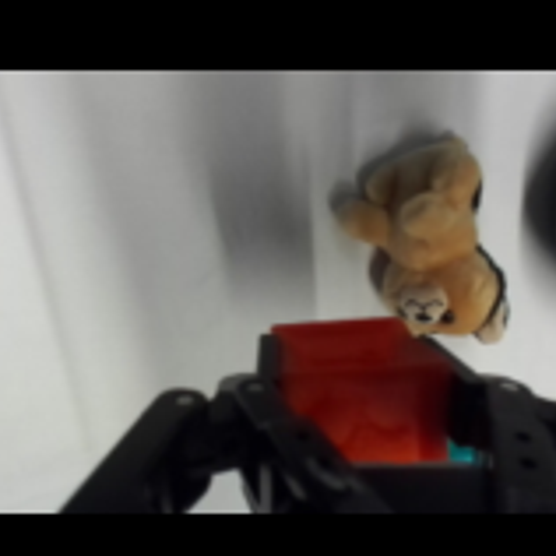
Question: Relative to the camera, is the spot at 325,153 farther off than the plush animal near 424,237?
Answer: yes

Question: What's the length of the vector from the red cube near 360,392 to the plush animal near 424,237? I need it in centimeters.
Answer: 14.2 centimeters

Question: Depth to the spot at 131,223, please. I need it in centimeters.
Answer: 28.3 centimeters

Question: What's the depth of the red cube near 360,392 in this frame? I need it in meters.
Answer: 0.122 meters

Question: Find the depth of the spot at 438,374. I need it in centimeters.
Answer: 12.4 centimeters

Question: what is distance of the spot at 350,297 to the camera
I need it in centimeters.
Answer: 31.2 centimeters

